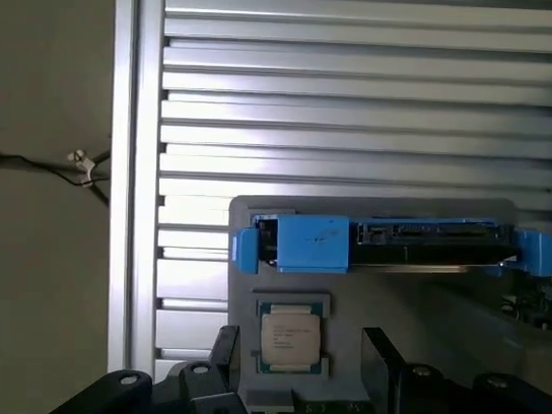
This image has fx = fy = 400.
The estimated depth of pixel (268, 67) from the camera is 30 centimeters.
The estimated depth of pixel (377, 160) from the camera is 30 centimeters.
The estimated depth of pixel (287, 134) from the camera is 30 centimeters.
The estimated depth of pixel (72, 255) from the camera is 109 centimeters.
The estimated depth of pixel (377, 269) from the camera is 15 centimeters.
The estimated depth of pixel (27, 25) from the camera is 110 centimeters.
